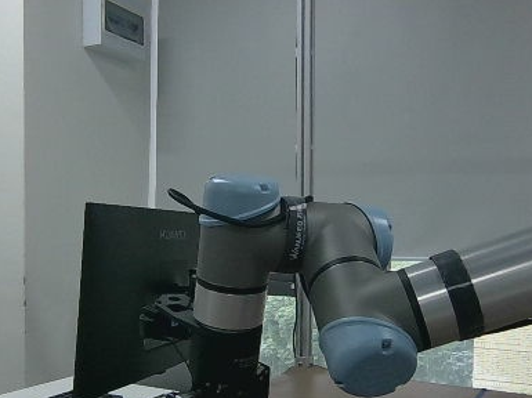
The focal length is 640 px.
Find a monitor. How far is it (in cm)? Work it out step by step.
Location: (140, 249)
Opposite edges: (131, 383), (142, 207)
Apparent size = √((142 − 131)² + (383 − 207)²) = 176 px
Physical size ≈ 31.9 cm
Depth = focal length × physical size ÷ apparent size = 640 × 31.9 ÷ 176 = 116.0 cm
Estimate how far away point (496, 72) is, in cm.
236.1
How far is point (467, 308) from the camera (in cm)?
50.6
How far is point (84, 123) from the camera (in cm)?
260.1
